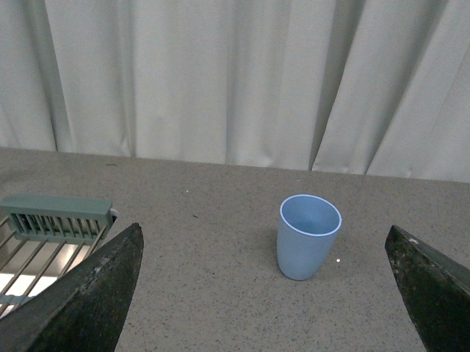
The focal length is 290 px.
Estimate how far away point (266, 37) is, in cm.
51.0
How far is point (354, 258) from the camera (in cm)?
45.3
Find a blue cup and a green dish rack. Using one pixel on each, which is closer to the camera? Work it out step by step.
Blue cup: pixel (308, 235), depth ≈ 33.8 cm
Green dish rack: pixel (45, 228), depth ≈ 49.5 cm
Depths: 33.8 < 49.5
Closer: blue cup
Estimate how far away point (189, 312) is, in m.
0.362
